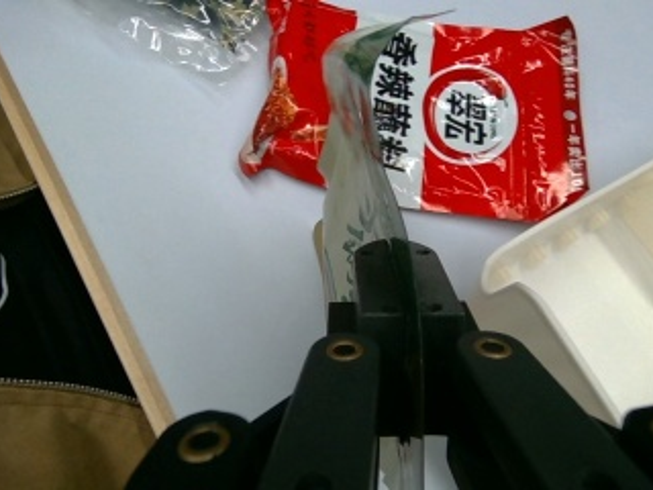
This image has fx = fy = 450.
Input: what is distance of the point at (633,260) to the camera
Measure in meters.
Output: Approximately 0.257m.
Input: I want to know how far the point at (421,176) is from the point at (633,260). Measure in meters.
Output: Approximately 0.139m.
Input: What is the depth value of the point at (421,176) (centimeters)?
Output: Approximately 27.6cm.
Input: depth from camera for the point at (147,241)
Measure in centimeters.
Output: Approximately 26.0cm.
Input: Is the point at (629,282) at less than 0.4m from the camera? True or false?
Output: True.
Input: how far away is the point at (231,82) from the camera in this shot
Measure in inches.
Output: Approximately 11.9in.
